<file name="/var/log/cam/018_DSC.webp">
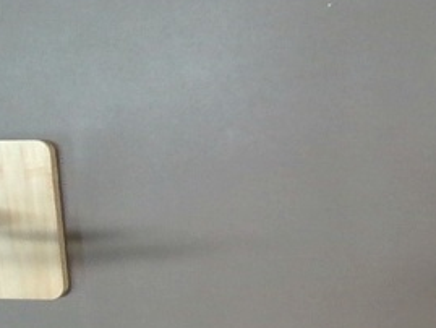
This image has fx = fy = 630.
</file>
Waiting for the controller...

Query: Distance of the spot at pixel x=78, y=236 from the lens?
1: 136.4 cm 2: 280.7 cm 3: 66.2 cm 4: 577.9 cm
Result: 3: 66.2 cm
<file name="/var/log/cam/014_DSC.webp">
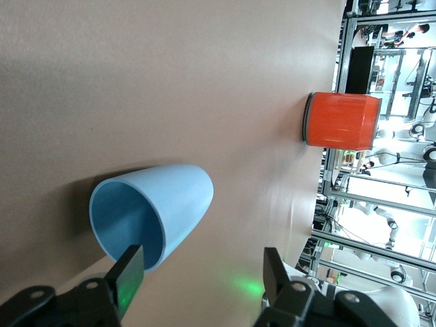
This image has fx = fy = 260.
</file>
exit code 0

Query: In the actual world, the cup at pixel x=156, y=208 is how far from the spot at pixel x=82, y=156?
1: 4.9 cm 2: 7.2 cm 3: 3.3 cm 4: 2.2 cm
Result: 2: 7.2 cm
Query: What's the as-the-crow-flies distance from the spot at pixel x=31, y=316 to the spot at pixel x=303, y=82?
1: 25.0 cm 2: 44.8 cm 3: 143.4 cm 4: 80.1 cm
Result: 4: 80.1 cm
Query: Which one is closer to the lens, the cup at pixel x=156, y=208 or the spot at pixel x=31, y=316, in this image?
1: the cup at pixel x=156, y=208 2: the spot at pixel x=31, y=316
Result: 2: the spot at pixel x=31, y=316
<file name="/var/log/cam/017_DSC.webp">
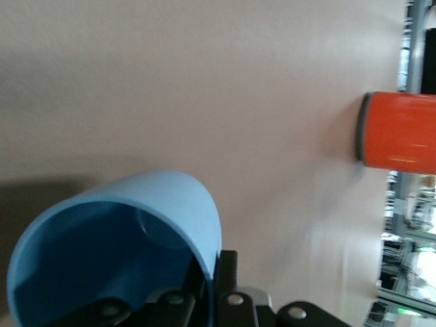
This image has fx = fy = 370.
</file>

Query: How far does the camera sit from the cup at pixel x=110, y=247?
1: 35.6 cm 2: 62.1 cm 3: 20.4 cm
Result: 3: 20.4 cm
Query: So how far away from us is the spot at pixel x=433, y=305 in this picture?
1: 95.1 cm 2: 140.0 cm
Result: 2: 140.0 cm
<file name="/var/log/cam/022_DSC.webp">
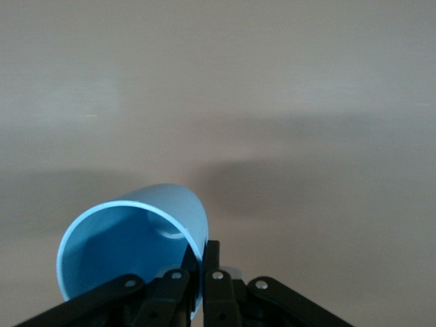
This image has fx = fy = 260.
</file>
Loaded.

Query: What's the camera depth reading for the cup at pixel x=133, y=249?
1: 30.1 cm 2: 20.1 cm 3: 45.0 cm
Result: 2: 20.1 cm
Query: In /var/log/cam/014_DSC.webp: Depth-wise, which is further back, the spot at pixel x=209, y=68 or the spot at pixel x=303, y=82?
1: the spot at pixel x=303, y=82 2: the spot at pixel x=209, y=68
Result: 1: the spot at pixel x=303, y=82
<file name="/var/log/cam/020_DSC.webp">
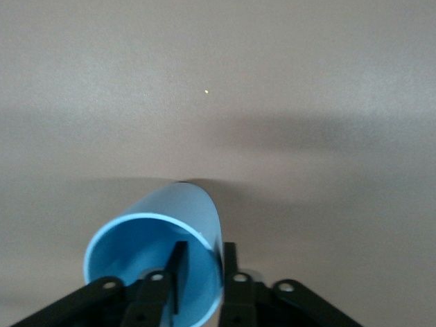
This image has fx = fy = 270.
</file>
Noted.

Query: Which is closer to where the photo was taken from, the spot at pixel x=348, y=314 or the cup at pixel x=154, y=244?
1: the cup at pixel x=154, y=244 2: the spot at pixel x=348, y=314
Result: 1: the cup at pixel x=154, y=244
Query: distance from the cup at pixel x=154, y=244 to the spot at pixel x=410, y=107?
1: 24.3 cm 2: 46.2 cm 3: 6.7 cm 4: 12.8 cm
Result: 1: 24.3 cm
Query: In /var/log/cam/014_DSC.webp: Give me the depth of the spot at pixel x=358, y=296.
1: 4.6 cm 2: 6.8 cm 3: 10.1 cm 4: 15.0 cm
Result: 3: 10.1 cm
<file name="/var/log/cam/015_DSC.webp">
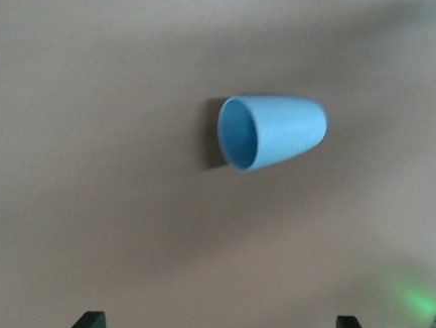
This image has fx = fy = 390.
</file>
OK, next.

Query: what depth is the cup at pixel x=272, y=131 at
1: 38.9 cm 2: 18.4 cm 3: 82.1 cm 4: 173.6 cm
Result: 1: 38.9 cm
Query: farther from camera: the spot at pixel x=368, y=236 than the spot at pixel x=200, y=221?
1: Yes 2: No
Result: 1: Yes
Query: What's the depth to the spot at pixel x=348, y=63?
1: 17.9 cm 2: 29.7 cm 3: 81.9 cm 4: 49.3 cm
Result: 4: 49.3 cm
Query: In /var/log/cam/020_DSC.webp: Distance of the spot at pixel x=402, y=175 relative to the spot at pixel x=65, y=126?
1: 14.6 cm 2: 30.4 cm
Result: 2: 30.4 cm
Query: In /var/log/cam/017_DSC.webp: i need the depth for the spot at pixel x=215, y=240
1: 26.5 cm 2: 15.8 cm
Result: 2: 15.8 cm
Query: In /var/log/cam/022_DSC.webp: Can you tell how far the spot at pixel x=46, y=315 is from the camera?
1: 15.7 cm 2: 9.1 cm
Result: 2: 9.1 cm
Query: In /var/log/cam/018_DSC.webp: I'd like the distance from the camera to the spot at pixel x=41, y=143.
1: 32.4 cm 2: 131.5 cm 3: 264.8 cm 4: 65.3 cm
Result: 4: 65.3 cm
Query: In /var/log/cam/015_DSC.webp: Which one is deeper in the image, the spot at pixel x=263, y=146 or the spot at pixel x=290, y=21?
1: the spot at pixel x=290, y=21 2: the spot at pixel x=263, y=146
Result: 1: the spot at pixel x=290, y=21
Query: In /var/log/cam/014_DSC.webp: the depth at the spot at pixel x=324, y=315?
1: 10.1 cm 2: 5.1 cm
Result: 1: 10.1 cm
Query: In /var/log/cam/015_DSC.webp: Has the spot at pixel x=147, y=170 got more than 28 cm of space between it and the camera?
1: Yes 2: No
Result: 1: Yes
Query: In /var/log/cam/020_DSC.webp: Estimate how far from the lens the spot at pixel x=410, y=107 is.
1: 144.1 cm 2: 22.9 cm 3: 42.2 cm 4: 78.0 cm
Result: 2: 22.9 cm
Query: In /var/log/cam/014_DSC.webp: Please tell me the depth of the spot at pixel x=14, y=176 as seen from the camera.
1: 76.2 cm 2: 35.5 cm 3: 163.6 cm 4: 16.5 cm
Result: 4: 16.5 cm
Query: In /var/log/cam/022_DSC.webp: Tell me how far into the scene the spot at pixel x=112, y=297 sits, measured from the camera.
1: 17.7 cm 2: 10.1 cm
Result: 2: 10.1 cm
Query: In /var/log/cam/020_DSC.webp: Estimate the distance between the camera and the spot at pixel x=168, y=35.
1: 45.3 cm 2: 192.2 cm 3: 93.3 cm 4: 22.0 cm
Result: 4: 22.0 cm
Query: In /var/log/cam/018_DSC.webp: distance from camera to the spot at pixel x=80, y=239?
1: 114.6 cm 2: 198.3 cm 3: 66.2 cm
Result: 3: 66.2 cm
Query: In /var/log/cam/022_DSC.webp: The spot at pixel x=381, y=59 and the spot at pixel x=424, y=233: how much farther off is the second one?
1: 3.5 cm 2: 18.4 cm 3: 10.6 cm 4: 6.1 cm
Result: 4: 6.1 cm
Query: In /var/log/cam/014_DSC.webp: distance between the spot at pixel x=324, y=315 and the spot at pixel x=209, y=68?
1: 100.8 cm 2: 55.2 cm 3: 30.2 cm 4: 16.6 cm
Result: 3: 30.2 cm
